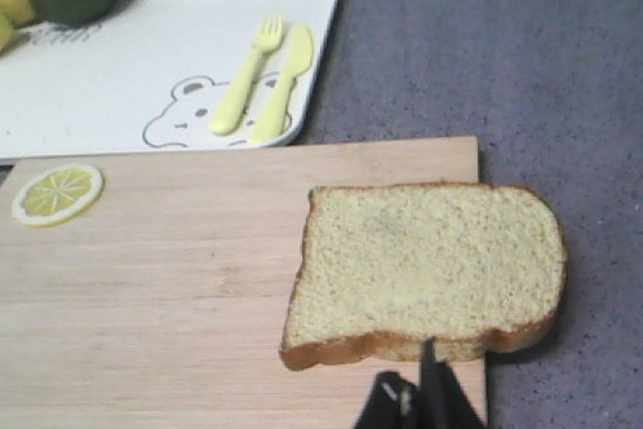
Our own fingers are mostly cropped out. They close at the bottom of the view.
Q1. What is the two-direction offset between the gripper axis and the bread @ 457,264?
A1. Go 2.3 cm to the right and 5.4 cm down.

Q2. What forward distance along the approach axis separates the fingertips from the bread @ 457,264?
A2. Still 20.4 cm.

